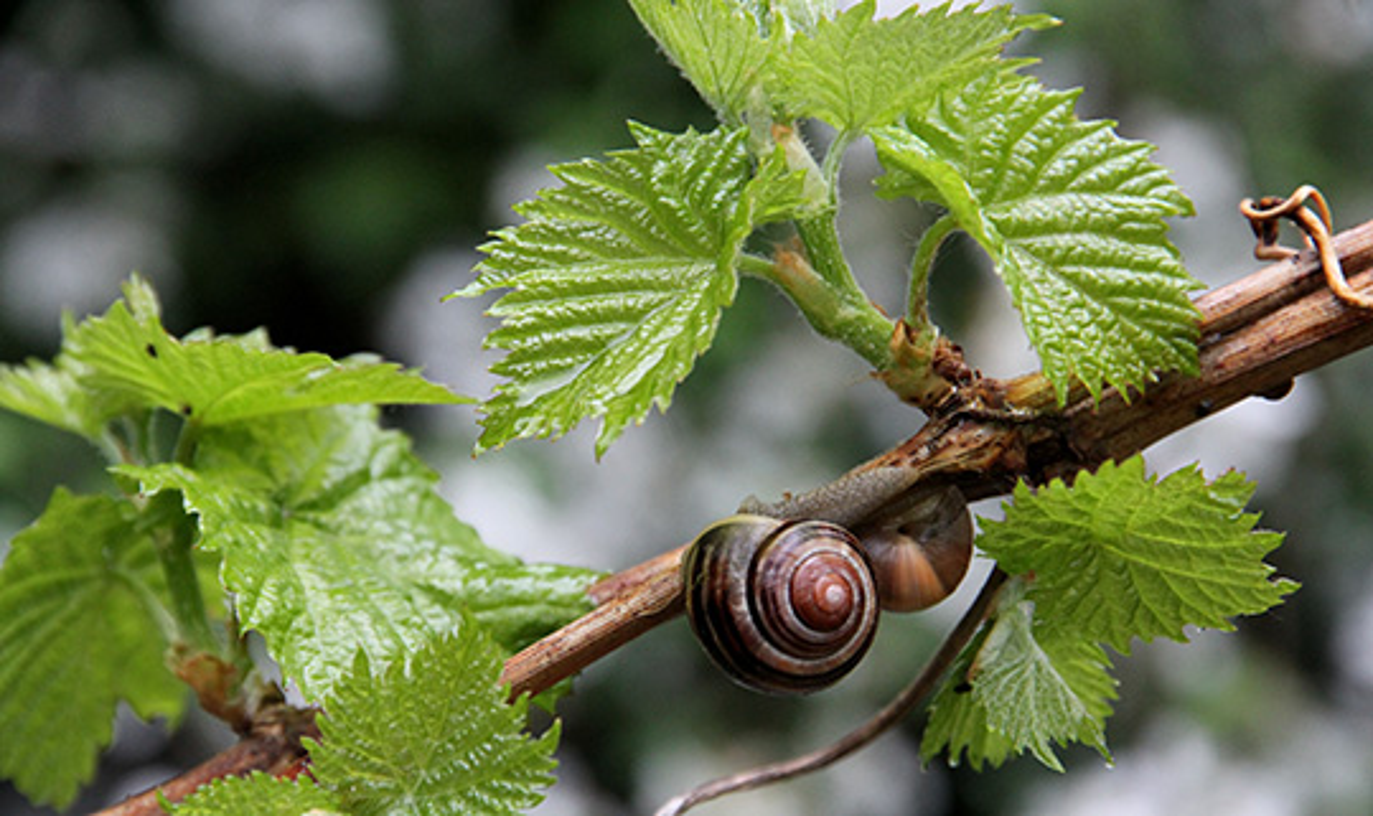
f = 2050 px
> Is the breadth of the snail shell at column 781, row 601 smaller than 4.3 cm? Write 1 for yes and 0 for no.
1
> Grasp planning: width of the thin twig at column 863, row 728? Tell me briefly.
Something like 0.2 cm.
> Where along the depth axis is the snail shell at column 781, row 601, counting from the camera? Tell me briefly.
18.8 cm.
